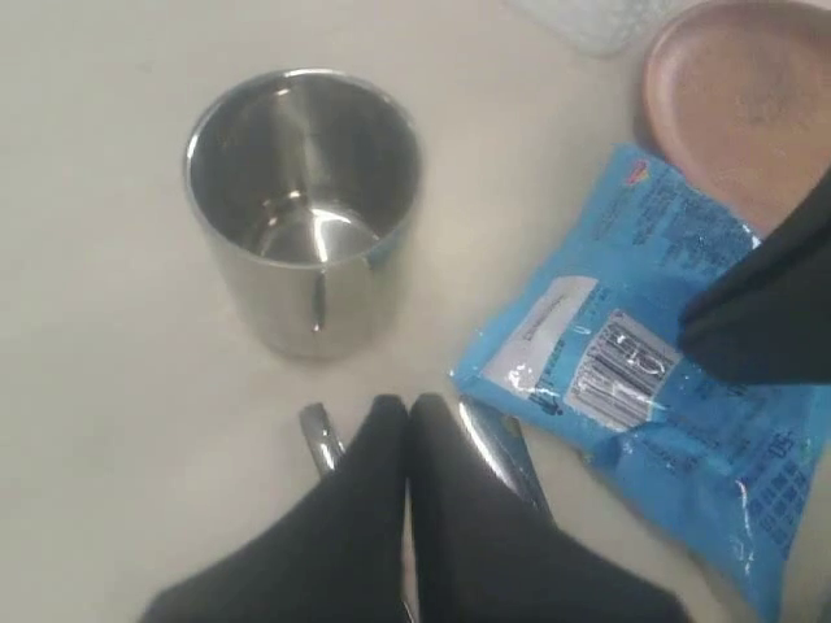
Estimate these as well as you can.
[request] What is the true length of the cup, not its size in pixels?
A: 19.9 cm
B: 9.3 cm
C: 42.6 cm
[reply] B
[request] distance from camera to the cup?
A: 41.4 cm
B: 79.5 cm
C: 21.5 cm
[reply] C
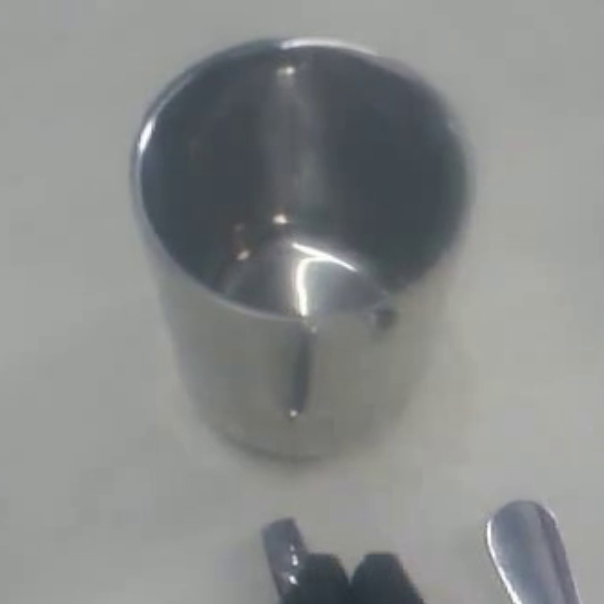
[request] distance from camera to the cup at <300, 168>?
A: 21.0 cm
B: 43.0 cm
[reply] A
